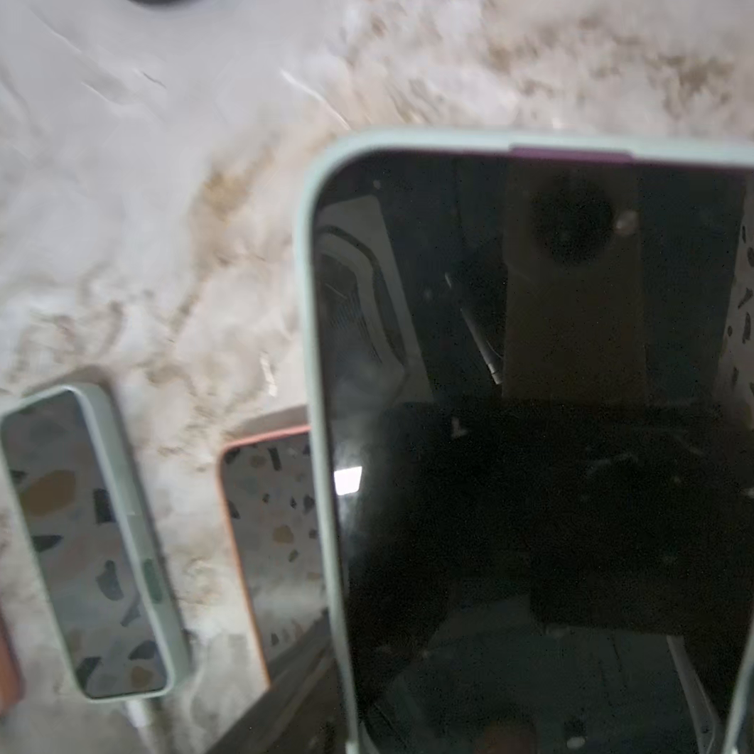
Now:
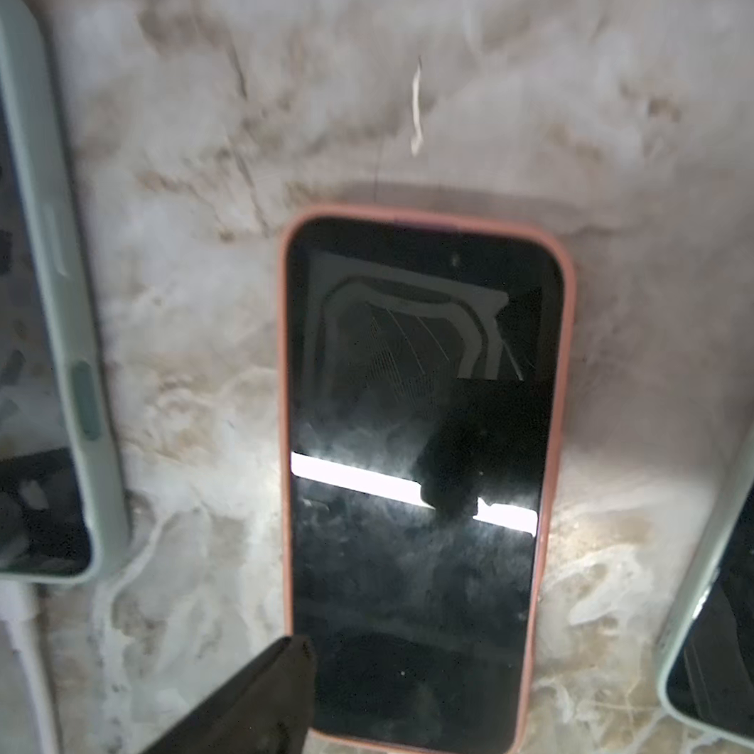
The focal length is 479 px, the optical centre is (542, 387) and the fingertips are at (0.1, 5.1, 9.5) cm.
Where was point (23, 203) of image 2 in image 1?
[107, 483]
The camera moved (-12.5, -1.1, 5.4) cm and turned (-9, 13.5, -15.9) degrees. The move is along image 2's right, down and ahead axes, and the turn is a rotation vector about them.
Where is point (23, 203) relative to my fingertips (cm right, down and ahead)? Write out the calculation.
In image 1: (107, 483)
Lens distortion: small
Corrected for the turn = (107, 483) rotated by (9, -13.5, 15.9) degrees = (-164, 245)
Shift in x = -164 − 23 = -187 px
Pixels from centre = -164 − 542 = -706 px
Depth = (focal length × move right − pixels from centre × move ahead) ÷ shift = (479 × (-12.5) − (-706) × 5.4) ÷ (-187) = (-5987.5 − (-3812.4)) ÷ (-187) = -2175.1 ÷ (-187) = 11.6 cm
Right of the camera ≈ -12.7 cm
Down from the camera ≈ -4.2 cm
Offset = (right, down, depth) − fingertips = (-12.7, -4.2, 11.6) − (0.1, 5.1, 9.5) = (-12.8, -9.3, 2.1) cm
Between the fingers? no
